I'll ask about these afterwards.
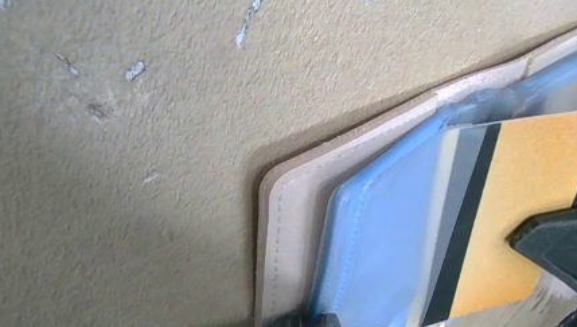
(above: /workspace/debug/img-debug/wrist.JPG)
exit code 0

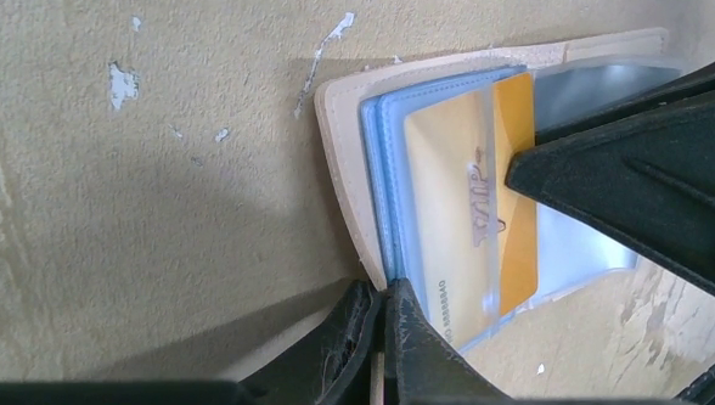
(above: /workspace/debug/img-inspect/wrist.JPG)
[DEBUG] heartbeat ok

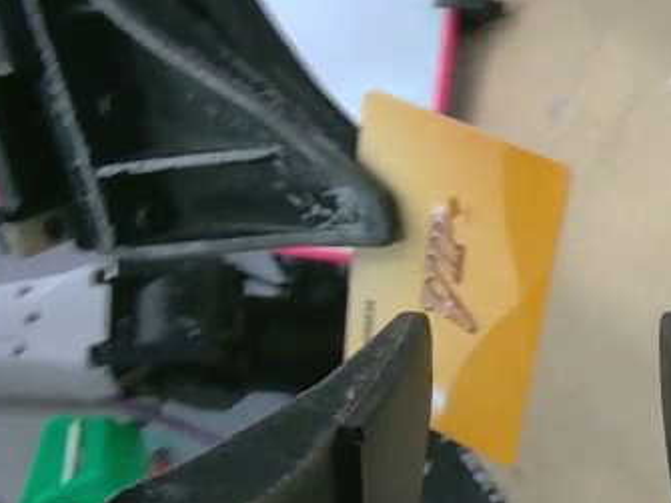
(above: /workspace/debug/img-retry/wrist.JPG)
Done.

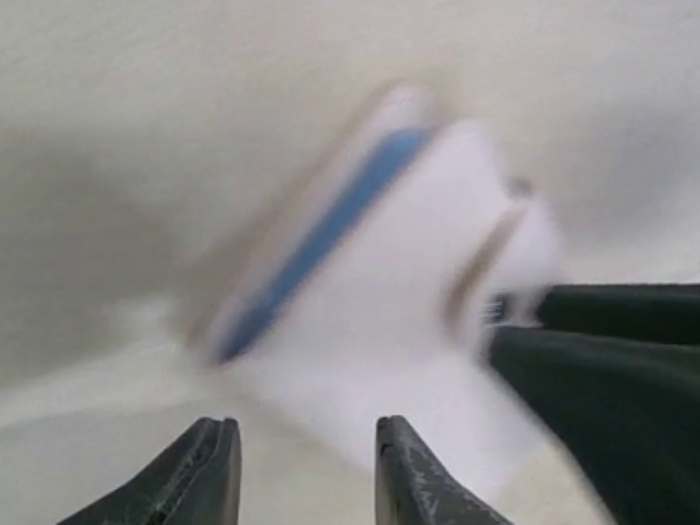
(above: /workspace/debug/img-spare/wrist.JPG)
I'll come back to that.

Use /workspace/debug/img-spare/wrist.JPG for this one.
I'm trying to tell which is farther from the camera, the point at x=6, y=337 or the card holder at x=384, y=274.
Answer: the card holder at x=384, y=274
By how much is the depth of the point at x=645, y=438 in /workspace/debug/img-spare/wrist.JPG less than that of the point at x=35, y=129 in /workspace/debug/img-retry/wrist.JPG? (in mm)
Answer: 87 mm
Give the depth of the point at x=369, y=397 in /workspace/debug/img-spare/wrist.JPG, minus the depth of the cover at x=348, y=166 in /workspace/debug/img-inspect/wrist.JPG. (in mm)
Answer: 52 mm
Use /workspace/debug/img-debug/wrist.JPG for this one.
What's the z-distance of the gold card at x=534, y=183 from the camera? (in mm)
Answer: about 176 mm
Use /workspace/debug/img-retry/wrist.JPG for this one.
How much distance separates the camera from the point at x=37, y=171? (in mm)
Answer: about 246 mm
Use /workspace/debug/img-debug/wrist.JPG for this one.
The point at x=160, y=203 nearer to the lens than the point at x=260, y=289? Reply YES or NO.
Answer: YES
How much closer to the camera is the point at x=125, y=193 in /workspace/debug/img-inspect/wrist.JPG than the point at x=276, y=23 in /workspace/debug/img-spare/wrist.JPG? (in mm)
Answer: 43 mm
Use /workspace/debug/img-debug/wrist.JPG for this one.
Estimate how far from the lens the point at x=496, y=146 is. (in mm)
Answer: about 162 mm
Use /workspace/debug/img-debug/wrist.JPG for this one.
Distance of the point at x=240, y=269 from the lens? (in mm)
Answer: about 128 mm
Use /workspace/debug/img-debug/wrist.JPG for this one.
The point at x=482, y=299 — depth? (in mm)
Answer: about 204 mm
